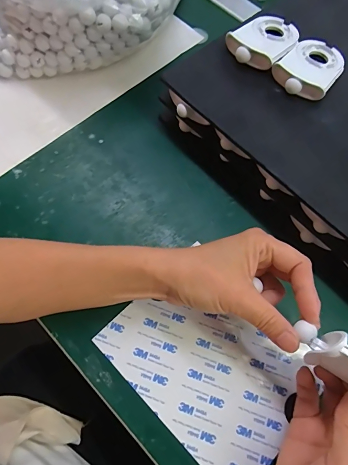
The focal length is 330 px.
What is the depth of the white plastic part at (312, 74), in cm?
34.3
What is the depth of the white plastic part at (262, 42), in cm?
35.4
